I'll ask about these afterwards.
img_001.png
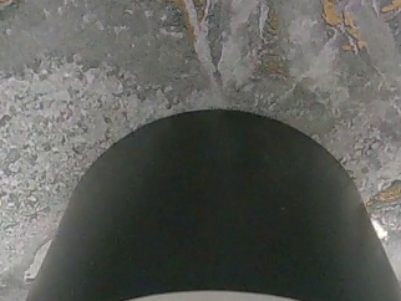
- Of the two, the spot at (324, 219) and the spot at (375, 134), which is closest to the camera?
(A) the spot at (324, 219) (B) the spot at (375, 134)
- (A)
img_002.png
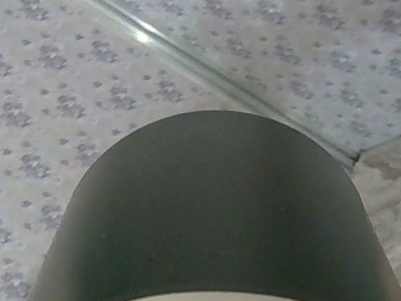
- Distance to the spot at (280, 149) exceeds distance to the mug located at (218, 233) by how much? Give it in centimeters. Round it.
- 3 cm
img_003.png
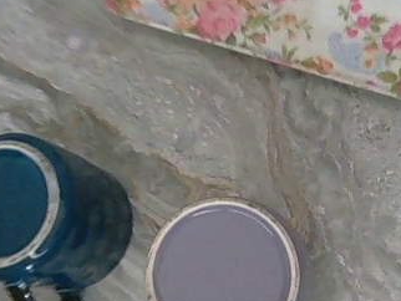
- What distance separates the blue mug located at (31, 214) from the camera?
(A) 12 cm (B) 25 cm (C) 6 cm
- (B)
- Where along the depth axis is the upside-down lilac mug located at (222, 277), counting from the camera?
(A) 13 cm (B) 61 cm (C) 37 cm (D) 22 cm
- (D)
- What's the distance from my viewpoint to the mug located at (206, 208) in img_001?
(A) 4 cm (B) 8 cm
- (B)
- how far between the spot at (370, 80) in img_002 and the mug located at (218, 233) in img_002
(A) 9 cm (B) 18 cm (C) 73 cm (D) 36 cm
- (C)
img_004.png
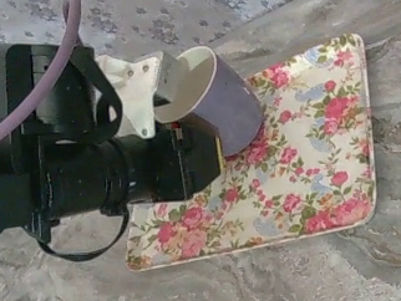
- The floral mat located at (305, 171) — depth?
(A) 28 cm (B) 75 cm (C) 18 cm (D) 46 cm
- (D)
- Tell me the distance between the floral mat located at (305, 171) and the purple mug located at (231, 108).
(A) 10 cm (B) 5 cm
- (A)
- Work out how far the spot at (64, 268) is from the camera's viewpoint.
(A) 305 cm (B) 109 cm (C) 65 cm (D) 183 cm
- (C)
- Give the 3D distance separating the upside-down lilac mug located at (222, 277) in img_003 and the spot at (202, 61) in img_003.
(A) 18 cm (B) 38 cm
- (A)
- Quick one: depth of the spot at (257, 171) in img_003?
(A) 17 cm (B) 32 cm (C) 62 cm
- (B)
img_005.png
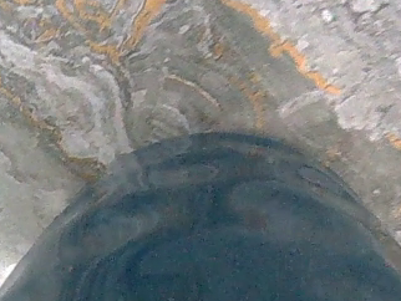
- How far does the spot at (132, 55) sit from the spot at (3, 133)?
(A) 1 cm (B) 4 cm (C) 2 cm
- (B)
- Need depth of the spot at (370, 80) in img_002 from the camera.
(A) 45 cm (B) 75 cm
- (B)
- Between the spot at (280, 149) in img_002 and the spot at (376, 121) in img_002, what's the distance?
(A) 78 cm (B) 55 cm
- (A)
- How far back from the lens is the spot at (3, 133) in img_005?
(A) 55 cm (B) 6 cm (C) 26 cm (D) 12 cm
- (D)
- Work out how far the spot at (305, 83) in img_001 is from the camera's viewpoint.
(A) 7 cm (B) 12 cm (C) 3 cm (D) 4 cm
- (B)
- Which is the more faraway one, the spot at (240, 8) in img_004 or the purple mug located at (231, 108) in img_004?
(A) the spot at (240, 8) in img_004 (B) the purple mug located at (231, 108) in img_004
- (A)
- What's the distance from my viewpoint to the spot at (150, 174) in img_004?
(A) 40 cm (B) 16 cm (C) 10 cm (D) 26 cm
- (A)
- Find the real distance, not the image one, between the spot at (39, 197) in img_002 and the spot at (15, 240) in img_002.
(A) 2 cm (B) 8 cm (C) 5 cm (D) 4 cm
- (B)
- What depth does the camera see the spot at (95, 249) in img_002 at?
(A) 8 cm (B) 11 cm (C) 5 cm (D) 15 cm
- (A)
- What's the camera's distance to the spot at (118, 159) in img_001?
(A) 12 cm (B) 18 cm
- (A)
